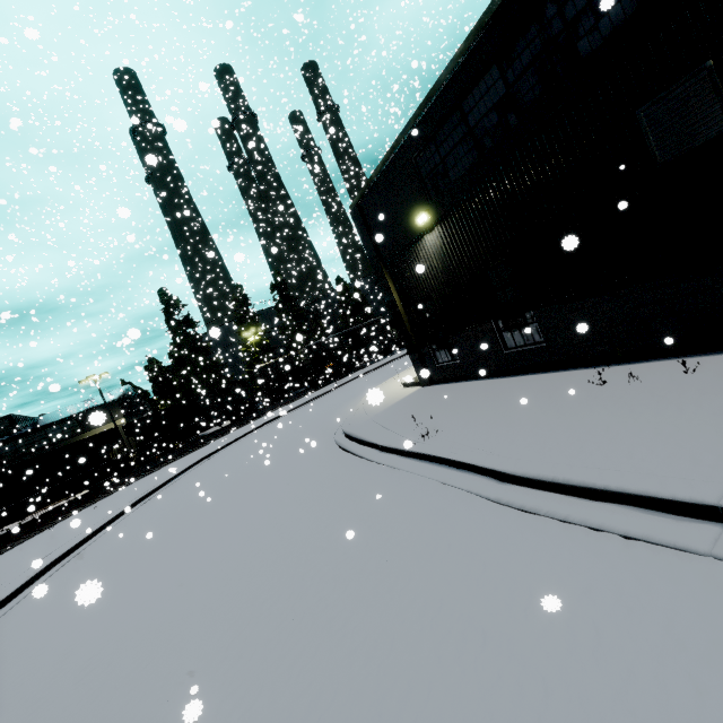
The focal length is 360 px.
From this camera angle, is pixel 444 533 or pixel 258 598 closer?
pixel 444 533

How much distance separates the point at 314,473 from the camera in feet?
33.4

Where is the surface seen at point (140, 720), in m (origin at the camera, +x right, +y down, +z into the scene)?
(-2.39, 3.88, 3.91)

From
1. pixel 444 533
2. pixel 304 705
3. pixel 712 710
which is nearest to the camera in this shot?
pixel 712 710

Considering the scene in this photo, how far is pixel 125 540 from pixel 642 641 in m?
13.5

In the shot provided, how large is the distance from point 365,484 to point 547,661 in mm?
5283

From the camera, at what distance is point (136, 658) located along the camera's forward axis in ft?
16.6

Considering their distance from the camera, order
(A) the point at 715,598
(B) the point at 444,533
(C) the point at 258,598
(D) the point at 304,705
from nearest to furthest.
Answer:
(A) the point at 715,598 < (D) the point at 304,705 < (B) the point at 444,533 < (C) the point at 258,598

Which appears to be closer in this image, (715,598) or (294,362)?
(715,598)

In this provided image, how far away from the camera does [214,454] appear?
2311 cm

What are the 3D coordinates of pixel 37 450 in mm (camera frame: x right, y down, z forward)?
(-32371, 8870, 36156)

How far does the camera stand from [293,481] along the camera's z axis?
10273 millimetres

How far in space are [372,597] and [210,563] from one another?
4.39m

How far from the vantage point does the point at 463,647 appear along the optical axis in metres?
3.18

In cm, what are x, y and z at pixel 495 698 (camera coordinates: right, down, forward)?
(100, 251, 270)

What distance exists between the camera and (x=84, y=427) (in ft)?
124

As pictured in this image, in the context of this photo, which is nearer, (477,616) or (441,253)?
(477,616)

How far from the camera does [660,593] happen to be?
116 inches

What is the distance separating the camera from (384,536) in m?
5.52

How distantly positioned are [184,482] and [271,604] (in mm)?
14874

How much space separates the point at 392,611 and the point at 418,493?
103 inches

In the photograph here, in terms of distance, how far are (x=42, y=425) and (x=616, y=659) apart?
48.5m

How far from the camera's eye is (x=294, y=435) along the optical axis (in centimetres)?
1802
